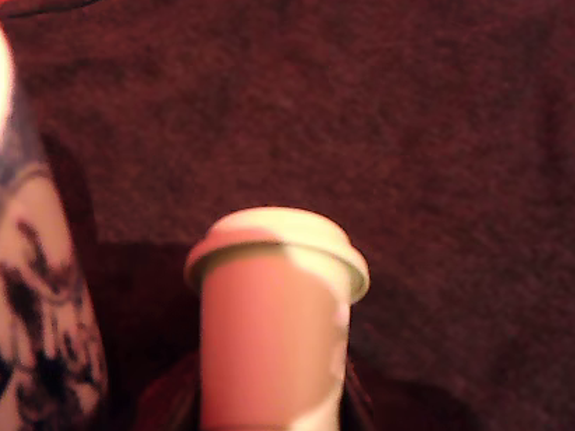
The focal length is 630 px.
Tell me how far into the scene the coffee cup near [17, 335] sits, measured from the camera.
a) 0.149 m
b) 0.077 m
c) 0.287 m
b) 0.077 m

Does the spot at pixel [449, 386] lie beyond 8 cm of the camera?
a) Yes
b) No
a) Yes

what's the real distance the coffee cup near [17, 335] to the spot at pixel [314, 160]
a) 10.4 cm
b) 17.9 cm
a) 10.4 cm

